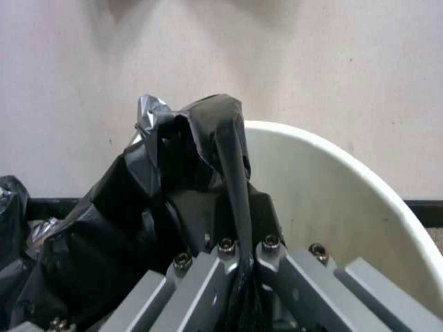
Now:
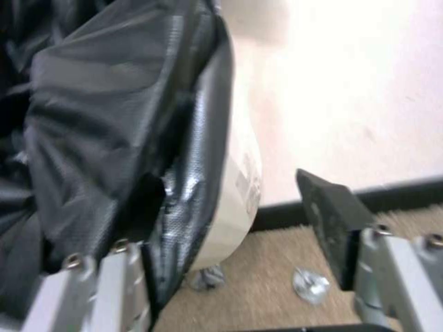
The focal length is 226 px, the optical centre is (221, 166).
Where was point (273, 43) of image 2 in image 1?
[271, 23]
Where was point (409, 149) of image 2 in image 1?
[375, 165]
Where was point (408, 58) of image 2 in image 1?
[394, 79]
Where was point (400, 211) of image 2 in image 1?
hidden
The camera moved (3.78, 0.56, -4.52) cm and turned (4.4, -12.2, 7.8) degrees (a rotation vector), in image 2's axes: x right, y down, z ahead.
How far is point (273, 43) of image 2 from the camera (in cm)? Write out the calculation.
Match in image 1: (271, 23)
Lens distortion: small, but non-square pixels can throw off triangulation
Depth by eye: about 36.1 cm
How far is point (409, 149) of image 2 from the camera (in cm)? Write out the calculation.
Match in image 1: (375, 165)
Lens distortion: small
Corrected for the turn = (375, 165) rotated by (-4.4, 12.2, -7.8) degrees = (458, 155)
Shift in x = 458 - 409 = 49 px
Pixels from centre = 458 - 221 = 237 px
Depth = (focal length * move right - pixels from centre * move ahead) / shift = (226 * 3.78 - 237 * (-4.52)) / 49 = (854.28 - (-1071.24)) / 49 = 1925.52 / 49 = 39.3 cm
